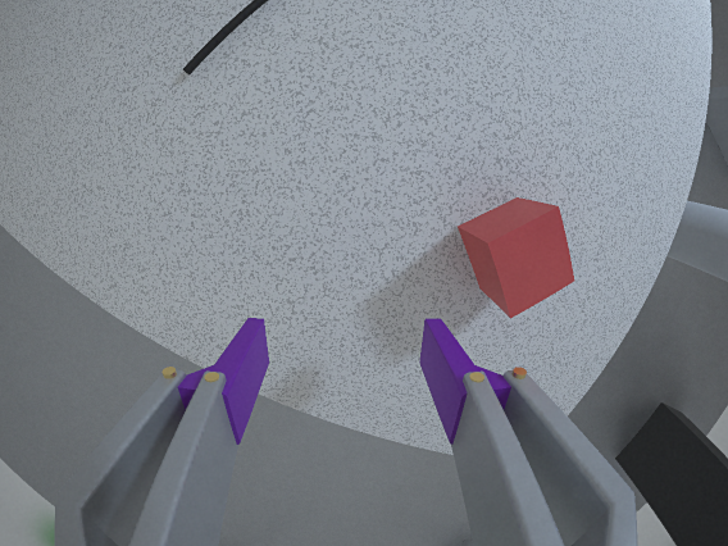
| farthest of pixel x=355, y=342 and the cube located at x=518, y=253 | Pixel x=355, y=342 |
| depth difference (pixel x=640, y=364 farther than pixel x=196, y=314) | 88.1 cm |
| real distance pixel x=310, y=201 to the cube located at x=518, y=253 | 10.1 cm |
| pixel x=599, y=442 depth value | 121.2 cm |
| which farther pixel x=91, y=133 or pixel x=115, y=327 | Pixel x=115, y=327 |
| pixel x=310, y=201 depth (from camera) | 15.3 cm |
